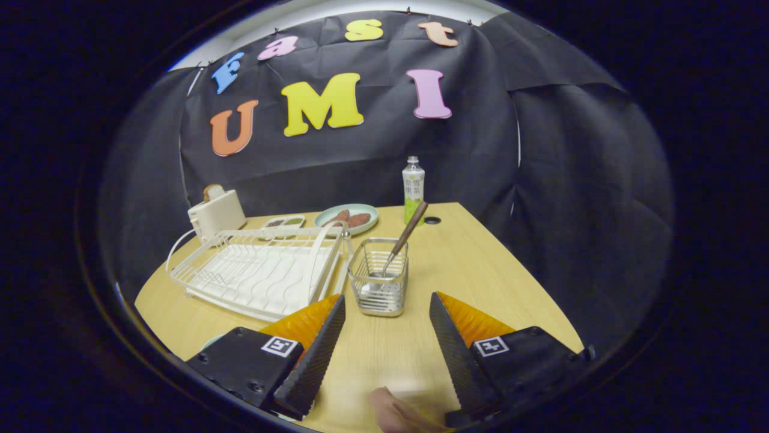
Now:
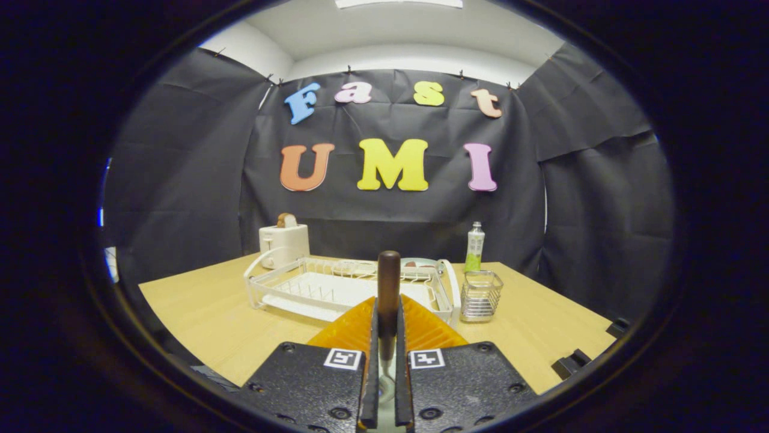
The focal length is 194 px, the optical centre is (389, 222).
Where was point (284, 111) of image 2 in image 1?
[211, 86]
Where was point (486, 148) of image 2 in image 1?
[437, 73]
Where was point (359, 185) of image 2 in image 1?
[286, 132]
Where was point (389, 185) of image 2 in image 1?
[318, 125]
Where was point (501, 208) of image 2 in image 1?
[461, 137]
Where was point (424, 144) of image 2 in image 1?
[355, 76]
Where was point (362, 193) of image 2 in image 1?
[291, 141]
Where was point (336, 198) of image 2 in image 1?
[266, 152]
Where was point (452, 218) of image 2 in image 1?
[397, 151]
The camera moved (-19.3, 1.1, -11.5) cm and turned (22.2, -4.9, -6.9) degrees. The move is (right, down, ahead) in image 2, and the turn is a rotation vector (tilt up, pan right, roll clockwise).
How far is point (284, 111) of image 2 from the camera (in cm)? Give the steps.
In image 1: (211, 86)
Lens distortion: too large to triangulate
Depth by eye: about 89.6 cm
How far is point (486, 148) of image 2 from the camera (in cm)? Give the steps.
In image 1: (437, 73)
Lens distortion: too large to triangulate
Depth by eye: about 90.0 cm
